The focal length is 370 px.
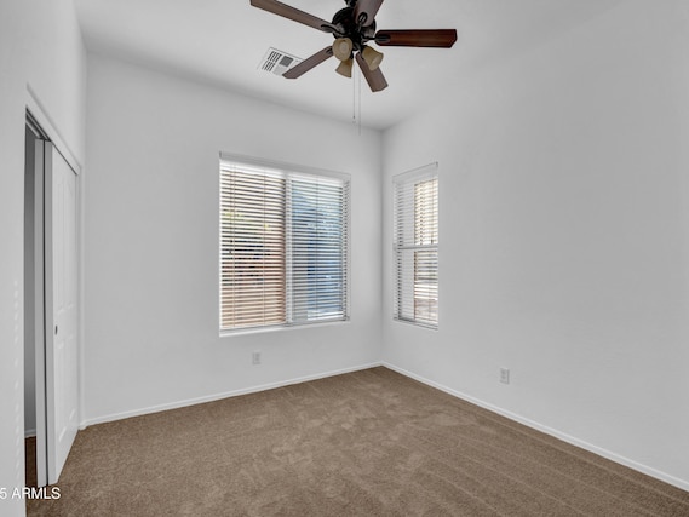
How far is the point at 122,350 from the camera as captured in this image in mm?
3152

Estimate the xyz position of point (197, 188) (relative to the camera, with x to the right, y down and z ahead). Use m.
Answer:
(-1.33, -0.64, 3.48)

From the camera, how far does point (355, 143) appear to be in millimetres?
4409

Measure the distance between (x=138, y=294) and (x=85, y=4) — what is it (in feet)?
6.83

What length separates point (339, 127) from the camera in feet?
14.1

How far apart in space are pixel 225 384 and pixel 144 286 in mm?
1172

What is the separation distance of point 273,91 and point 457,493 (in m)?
3.56

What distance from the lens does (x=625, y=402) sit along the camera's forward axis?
90.2 inches

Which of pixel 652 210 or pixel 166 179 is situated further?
pixel 166 179

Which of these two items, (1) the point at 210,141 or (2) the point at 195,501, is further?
(1) the point at 210,141

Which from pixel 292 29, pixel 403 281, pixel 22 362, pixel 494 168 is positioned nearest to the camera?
pixel 22 362

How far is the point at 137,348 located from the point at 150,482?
4.15ft

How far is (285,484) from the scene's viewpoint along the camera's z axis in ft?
7.20

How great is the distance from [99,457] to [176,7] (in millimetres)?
2993

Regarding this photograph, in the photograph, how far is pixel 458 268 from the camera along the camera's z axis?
11.6 feet

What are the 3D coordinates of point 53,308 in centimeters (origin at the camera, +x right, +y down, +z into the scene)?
(-168, 29, 224)

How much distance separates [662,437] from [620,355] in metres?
0.49

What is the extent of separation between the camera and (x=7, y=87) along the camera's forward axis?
1.39 meters

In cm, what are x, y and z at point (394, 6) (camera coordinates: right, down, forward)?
(32, -162, 239)

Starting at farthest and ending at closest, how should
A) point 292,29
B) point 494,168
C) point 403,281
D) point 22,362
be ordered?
point 403,281 > point 494,168 > point 292,29 > point 22,362

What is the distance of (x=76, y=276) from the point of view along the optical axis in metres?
2.89

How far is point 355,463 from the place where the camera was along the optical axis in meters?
2.41

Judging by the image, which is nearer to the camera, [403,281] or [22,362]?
[22,362]
